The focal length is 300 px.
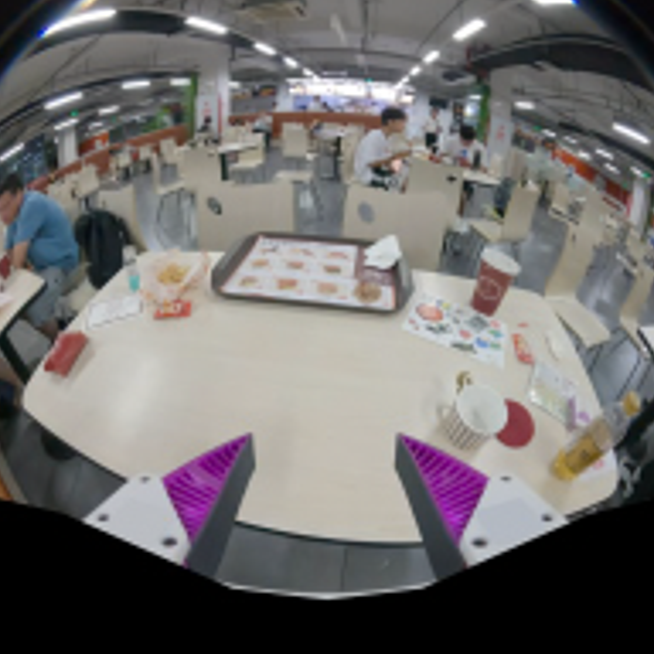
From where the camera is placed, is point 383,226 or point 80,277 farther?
point 80,277

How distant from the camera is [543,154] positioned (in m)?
4.553

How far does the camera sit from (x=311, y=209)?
304.8cm

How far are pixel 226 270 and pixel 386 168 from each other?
6.946 ft

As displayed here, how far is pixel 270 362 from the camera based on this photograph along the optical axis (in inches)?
18.04

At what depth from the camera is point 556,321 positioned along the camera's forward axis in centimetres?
58.0

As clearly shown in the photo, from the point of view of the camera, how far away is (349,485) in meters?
0.316

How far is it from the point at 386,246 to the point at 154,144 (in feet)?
22.999

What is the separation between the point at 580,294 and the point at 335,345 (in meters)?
3.300

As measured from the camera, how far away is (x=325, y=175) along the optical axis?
435.1 cm

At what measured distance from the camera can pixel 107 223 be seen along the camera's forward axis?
955 mm

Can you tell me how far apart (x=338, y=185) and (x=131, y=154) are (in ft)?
15.801

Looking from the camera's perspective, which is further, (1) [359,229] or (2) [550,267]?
(2) [550,267]

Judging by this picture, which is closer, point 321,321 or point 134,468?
point 134,468

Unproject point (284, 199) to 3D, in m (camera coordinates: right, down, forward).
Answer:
(-0.133, -0.399, 0.866)

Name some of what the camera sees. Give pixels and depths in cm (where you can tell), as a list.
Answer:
- round table (287, 393): 41.6 cm
- person (42, 243)
- paper box (172, 281): 55.7 cm
- tray (308, 270): 65.1 cm
- cup (495, 284): 52.0 cm

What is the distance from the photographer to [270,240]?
772 mm

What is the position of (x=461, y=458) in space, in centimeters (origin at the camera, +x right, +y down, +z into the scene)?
(18.0, 17.5, 34.1)
